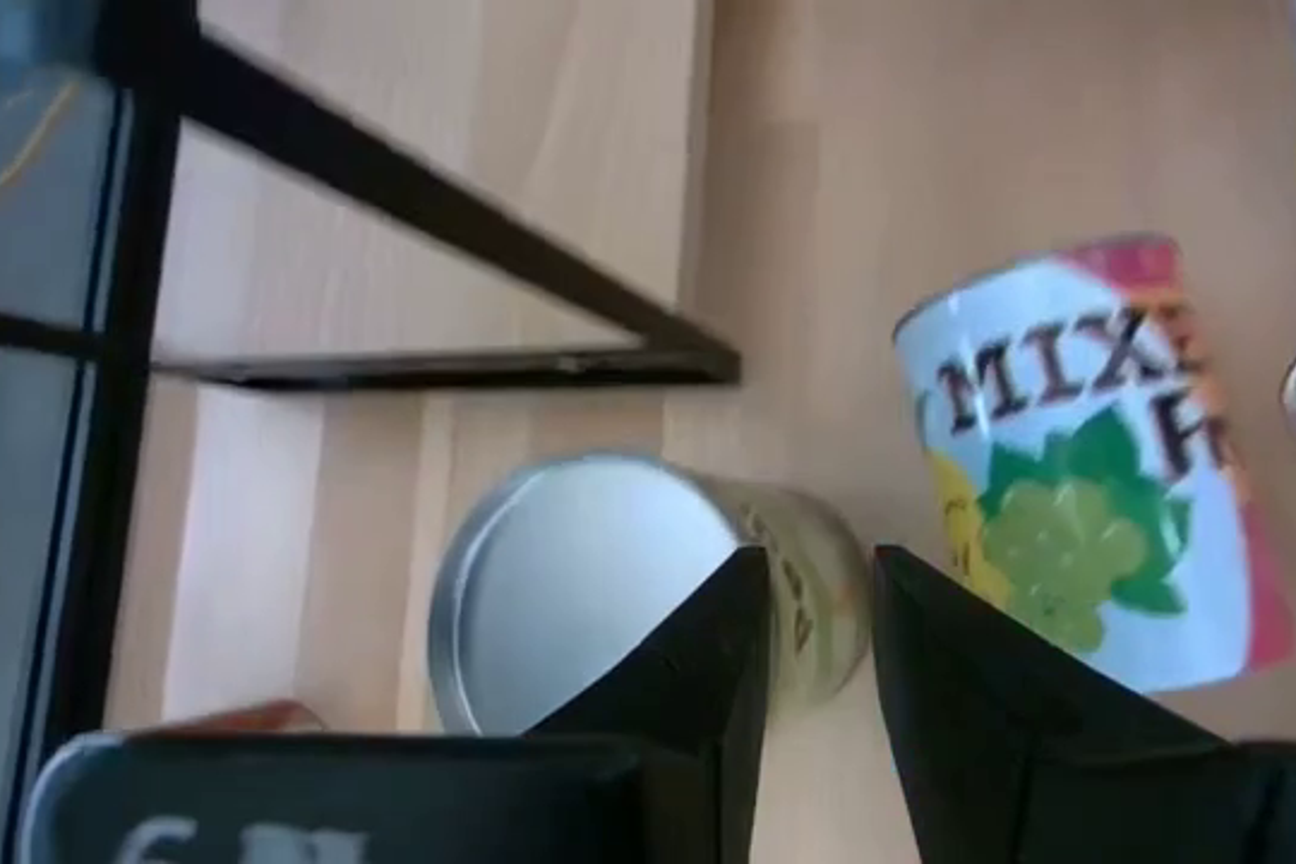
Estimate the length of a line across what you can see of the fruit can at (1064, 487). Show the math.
Actual size: about 5.7 cm
Edge pixels: (945, 524), (1228, 437)
Apparent size = sqrt((1228 - 945)^2 + (524 - 437)^2) = 296 px
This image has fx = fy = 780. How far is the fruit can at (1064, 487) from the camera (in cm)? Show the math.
Depth = focal length * actual size / apparent size = 780 * 5.7 / 296 = 15.0 cm
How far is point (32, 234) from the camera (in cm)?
35.3
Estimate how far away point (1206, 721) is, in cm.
18.7
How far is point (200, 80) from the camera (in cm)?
8.1
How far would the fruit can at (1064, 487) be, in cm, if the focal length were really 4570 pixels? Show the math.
Depth = focal length * actual size / apparent size = 4570 * 5.7 / 296 = 88.0 cm
